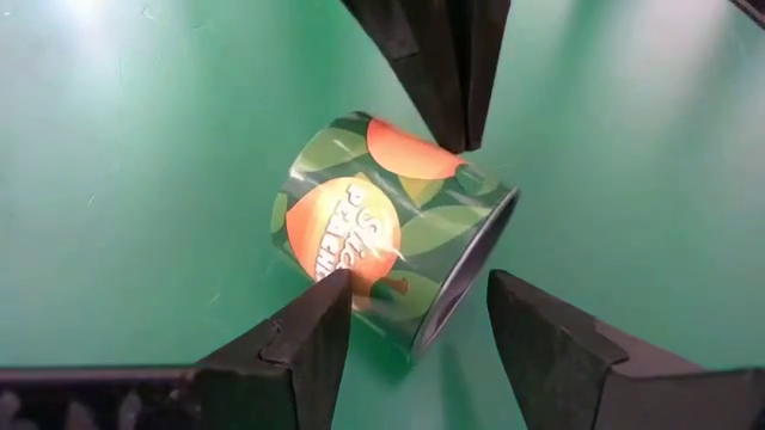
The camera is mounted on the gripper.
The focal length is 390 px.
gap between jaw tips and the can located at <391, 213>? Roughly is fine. 2cm
